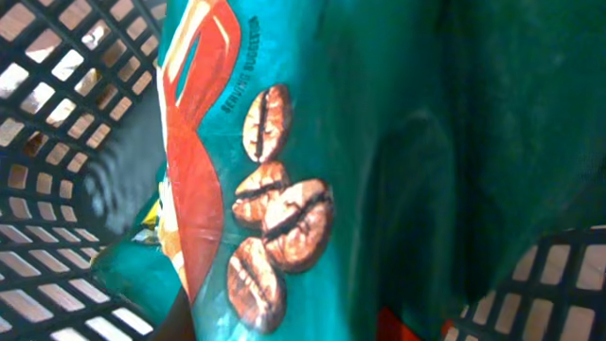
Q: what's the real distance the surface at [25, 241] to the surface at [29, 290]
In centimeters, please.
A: About 5.9 cm.
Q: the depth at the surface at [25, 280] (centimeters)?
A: About 17.5 cm.
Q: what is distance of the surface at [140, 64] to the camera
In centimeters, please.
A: About 30.0 cm.
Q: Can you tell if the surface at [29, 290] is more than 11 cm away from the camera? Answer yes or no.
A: Yes.
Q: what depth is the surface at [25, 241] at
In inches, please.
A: About 8.3 in.
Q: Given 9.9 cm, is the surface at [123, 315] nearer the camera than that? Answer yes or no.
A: No.
